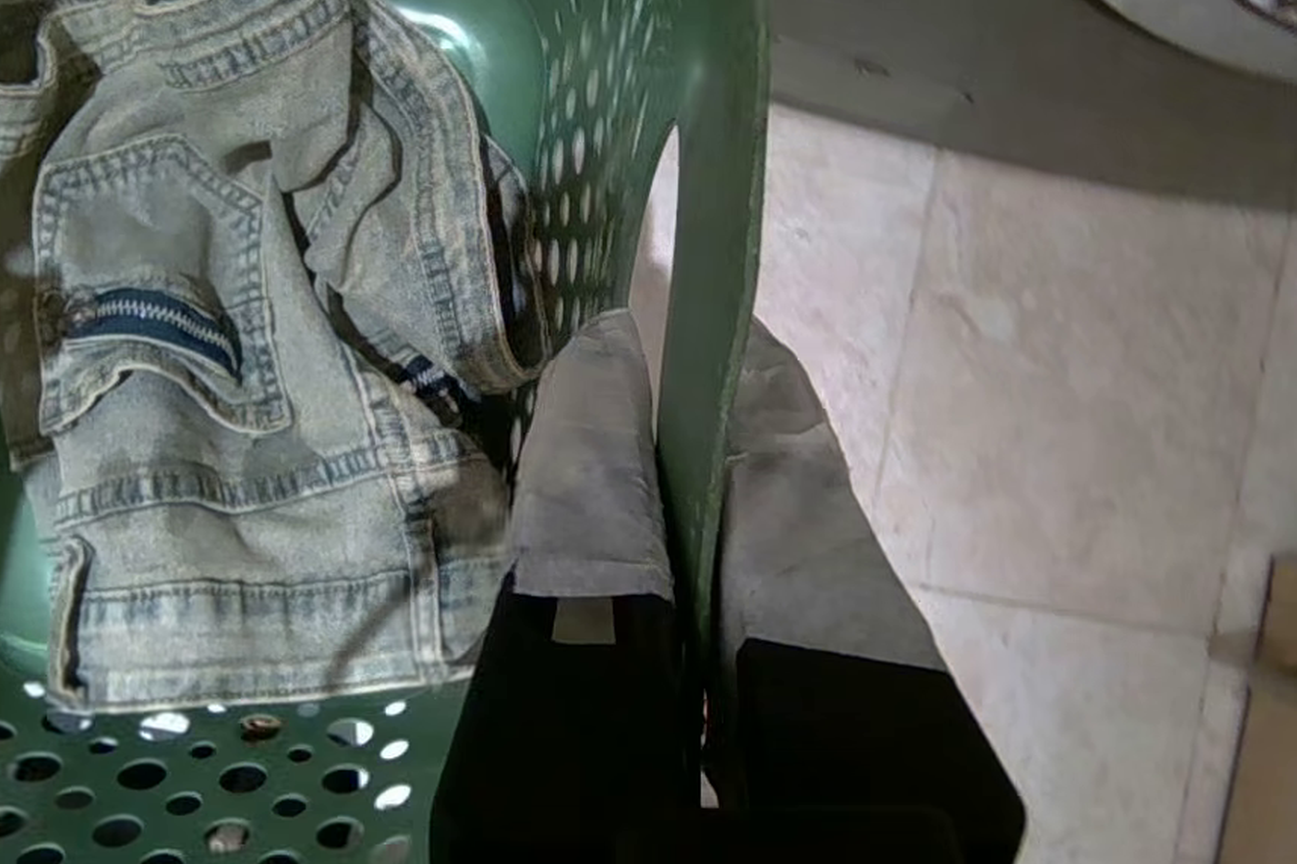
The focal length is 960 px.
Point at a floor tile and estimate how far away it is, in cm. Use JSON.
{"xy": [1094, 286], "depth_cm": 88.9}
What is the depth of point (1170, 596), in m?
0.899
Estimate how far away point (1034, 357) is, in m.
0.889
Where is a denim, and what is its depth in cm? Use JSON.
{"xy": [186, 105], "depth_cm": 28.8}
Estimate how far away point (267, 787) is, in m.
0.252
